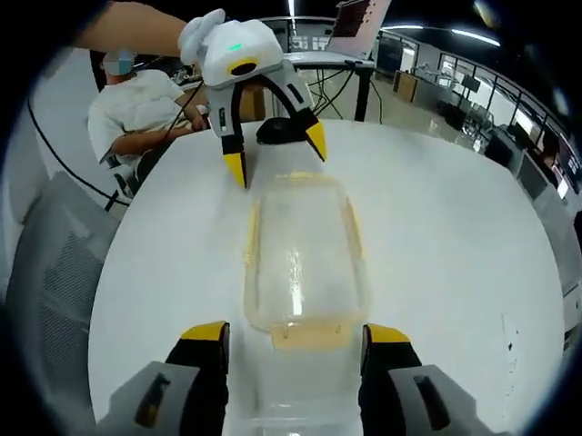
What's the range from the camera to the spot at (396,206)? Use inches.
8.8 inches
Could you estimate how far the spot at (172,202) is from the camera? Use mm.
241 millimeters
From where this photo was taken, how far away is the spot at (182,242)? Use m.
0.200 meters
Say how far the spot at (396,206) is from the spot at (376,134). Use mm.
211 millimeters
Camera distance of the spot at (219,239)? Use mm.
202 millimeters
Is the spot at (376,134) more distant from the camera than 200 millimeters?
yes
